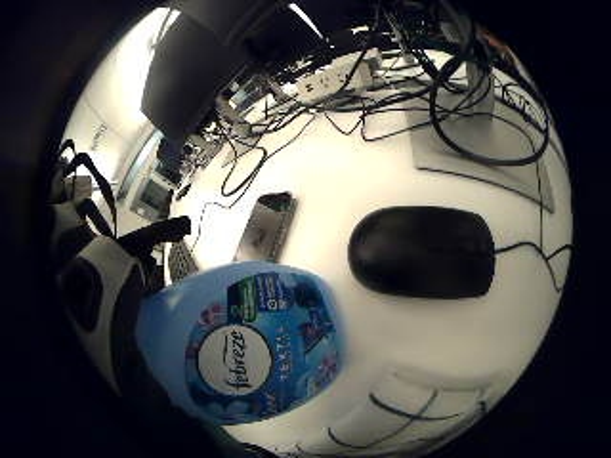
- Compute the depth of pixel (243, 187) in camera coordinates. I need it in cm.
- around 24.6 cm
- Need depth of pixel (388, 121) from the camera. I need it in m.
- around 0.140 m
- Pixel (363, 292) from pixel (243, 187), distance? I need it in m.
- around 0.248 m
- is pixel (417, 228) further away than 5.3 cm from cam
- yes
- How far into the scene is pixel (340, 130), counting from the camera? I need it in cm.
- around 17.4 cm
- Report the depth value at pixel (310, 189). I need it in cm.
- around 16.1 cm
